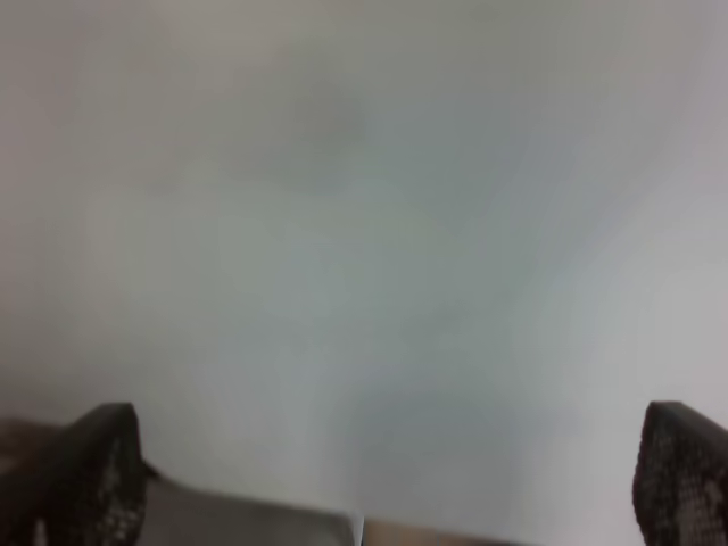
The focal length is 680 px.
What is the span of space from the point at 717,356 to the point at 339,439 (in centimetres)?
17.6

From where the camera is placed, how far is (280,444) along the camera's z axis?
0.337 meters

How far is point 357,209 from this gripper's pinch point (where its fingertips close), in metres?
0.200

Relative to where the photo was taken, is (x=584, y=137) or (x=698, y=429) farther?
(x=584, y=137)

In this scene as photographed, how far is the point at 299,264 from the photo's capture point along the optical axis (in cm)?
31.8

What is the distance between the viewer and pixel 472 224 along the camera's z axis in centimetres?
30.6

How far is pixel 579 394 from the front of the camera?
317mm

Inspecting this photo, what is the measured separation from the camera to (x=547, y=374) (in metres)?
0.316

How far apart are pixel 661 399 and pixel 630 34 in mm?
160

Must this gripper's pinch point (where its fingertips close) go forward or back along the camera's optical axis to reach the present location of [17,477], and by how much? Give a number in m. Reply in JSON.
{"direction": "back", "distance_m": 0.028}

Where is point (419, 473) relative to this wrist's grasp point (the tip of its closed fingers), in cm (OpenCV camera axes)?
(2.3, 6.4, 21.3)

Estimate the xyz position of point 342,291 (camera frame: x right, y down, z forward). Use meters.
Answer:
(-0.009, 0.007, 0.318)

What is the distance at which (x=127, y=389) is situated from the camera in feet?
1.112

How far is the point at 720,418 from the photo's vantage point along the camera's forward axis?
1.027 ft

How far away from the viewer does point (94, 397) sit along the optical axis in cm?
34.2

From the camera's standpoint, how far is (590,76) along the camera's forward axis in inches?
11.38

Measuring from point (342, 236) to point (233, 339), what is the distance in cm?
7.3

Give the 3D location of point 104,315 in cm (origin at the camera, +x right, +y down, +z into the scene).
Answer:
(-12.4, 1.9, 33.3)

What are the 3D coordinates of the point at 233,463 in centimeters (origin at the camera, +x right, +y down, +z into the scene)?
(-6.3, 9.2, 34.1)

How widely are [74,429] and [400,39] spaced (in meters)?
0.233

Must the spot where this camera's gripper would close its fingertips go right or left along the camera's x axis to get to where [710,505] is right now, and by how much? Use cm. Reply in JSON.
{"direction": "right", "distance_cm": 4.4}

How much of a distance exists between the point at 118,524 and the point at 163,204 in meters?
0.227

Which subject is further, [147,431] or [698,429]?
[147,431]

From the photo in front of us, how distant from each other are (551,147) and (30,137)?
0.774 ft
